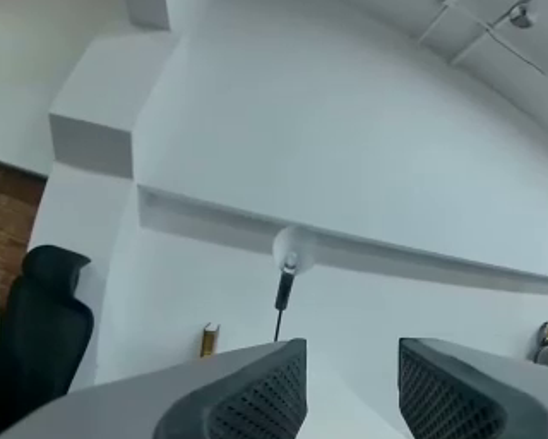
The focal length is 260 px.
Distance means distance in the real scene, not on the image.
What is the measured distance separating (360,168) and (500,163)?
1.274 metres

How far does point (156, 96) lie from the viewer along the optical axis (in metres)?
1.008

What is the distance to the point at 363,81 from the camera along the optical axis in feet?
4.415

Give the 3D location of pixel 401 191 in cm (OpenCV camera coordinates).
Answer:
(66.2, -15.2, 123.7)

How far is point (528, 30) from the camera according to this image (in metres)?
0.947

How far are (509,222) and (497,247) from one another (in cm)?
27.2

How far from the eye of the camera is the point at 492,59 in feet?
4.359

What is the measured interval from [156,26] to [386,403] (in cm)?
218.5

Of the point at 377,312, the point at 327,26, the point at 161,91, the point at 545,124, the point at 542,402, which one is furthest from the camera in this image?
the point at 545,124

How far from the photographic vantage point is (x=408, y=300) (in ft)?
4.216

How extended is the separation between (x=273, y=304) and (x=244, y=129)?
81.4 cm

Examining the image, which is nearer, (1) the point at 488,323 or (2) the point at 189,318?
(2) the point at 189,318

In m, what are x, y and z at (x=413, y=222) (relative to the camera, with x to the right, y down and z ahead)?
(0.720, 0.016, 1.211)

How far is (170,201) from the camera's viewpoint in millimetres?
1239

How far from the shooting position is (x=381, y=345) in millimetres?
1215

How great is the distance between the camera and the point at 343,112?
1.281 meters

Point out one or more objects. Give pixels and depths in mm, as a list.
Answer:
- lamp (288, 270): 836 mm

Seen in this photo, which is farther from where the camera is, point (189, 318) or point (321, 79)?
point (321, 79)
